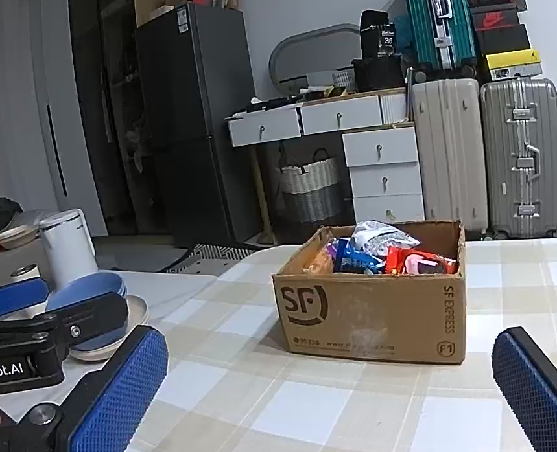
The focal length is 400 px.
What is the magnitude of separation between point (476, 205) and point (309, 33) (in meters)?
1.43

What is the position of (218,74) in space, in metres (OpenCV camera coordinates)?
(-0.381, -0.921, 2.294)

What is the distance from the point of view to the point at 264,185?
245.1 centimetres

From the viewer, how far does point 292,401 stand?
0.38 m

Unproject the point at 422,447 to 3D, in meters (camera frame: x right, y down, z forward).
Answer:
(0.115, 0.188, 0.281)

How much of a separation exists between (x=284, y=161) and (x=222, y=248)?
2.124ft

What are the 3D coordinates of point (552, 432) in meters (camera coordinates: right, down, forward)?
(0.060, 0.047, 0.064)

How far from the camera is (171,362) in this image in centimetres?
49.4

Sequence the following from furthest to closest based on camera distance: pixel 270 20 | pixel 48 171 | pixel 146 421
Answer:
1. pixel 48 171
2. pixel 270 20
3. pixel 146 421

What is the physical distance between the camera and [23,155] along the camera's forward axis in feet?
10.23

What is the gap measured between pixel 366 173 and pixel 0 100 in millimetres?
3266

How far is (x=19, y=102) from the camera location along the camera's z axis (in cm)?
301.2

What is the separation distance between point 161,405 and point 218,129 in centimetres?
207.1

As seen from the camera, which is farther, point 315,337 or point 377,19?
point 377,19

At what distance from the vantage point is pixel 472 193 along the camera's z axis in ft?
5.57

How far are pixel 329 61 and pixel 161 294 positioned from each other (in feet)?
5.97

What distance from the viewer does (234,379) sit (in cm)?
44.0

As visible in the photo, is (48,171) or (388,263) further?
(48,171)

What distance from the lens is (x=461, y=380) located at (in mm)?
347

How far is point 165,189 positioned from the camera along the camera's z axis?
2662mm

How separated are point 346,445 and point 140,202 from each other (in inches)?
112.57

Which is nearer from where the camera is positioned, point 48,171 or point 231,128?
point 231,128

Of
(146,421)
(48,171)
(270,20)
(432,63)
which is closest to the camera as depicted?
(146,421)
